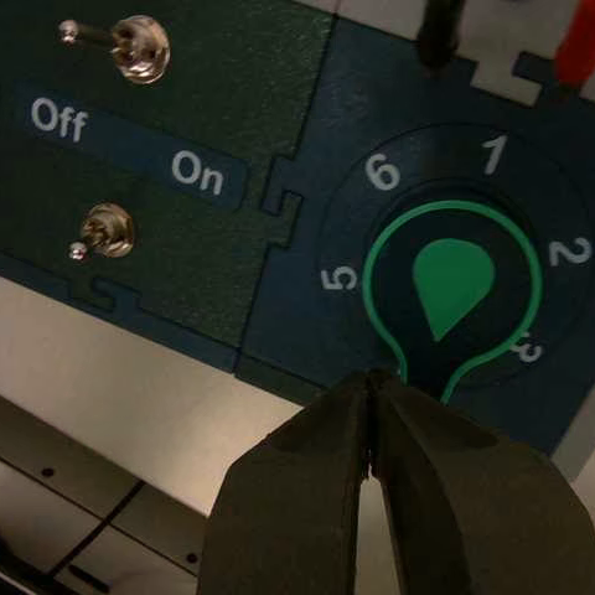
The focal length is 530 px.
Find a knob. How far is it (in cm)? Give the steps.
Pixel: (453, 289)
Edge pixels: (383, 340), (520, 229)
Size in the image = sqrt((520 - 383)^2 + (340 - 229)^2) = 176 px
Real size ≈ 4.1 cm
Depth = focal length * real size / size in the image = 530 * 4.1 / 176 = 12.3 cm
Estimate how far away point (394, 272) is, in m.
0.125
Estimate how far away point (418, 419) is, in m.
0.102
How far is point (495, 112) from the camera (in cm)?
12.9
